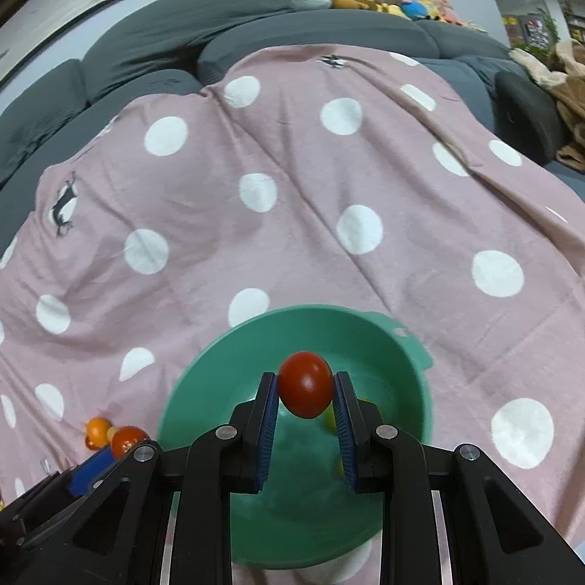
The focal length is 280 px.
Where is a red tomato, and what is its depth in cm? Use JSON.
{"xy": [303, 374], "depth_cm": 11.4}
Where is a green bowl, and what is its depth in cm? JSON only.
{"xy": [306, 519], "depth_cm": 17.1}
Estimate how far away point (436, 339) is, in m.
0.273
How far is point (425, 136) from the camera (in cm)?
32.8
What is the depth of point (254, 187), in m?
0.401
